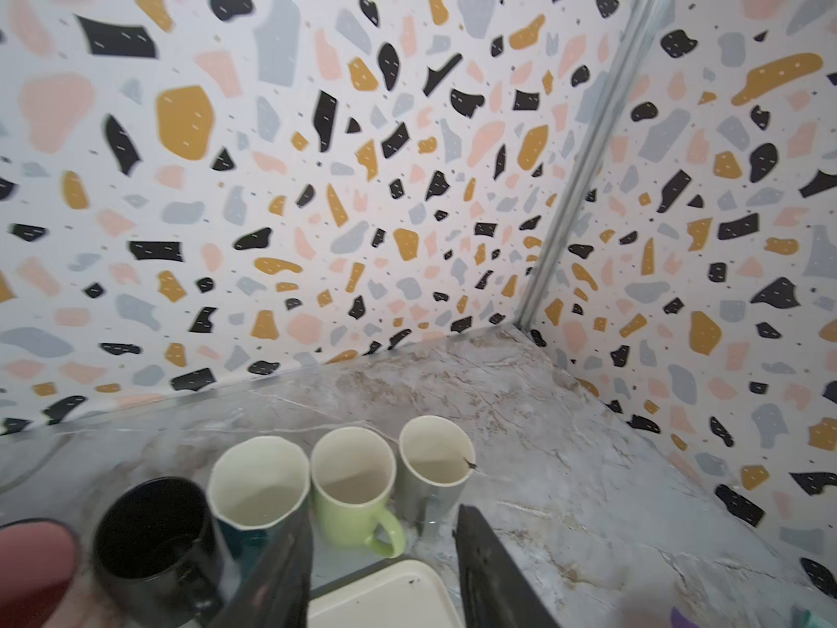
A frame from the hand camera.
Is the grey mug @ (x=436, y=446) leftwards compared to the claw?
nope
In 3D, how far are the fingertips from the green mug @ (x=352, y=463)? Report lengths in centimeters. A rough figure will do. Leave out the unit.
30
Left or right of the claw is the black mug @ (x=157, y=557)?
left
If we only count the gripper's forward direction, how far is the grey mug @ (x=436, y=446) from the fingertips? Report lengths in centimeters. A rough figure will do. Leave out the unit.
25
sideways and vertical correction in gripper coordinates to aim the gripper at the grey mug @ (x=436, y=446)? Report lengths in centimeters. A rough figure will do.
right 6 / down 21
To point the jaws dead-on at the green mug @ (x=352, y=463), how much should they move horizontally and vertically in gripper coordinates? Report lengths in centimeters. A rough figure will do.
left 3 / down 20
